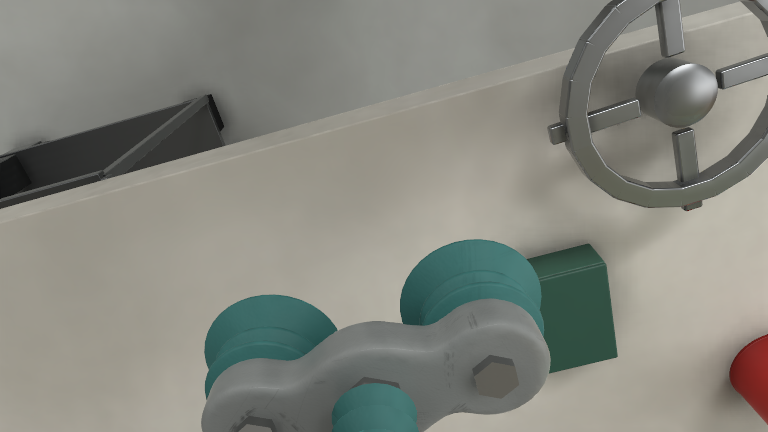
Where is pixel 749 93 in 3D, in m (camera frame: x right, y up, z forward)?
(0.292, 0.098, 0.444)

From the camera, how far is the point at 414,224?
480 mm

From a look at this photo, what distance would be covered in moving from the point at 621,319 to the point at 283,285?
12.56 inches

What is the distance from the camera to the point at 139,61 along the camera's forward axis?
1.233 meters

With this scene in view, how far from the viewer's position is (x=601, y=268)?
1.507 ft

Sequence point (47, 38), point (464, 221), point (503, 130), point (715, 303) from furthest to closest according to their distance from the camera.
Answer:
point (47, 38)
point (715, 303)
point (464, 221)
point (503, 130)

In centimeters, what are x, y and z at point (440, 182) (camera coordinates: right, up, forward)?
(4.7, 2.8, 46.5)

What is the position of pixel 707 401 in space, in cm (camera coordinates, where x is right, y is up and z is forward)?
(33.3, -19.1, 57.3)

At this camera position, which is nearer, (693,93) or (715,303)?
(693,93)

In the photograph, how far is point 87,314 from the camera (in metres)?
0.505

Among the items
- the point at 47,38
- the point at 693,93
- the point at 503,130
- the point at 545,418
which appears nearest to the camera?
the point at 693,93

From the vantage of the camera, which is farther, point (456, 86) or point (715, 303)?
point (715, 303)

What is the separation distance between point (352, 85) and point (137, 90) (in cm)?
48.6

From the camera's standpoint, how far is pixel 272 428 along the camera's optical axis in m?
0.108

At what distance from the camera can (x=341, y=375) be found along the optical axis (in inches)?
4.14

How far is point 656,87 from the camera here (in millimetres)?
381

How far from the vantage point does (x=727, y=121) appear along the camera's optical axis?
0.453m

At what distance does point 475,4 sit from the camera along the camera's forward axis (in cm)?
121.0

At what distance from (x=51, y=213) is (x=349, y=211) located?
0.815 feet

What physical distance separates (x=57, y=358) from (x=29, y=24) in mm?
977

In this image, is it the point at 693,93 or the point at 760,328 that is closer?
the point at 693,93

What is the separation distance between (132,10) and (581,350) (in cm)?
114.4

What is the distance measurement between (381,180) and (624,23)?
0.211m
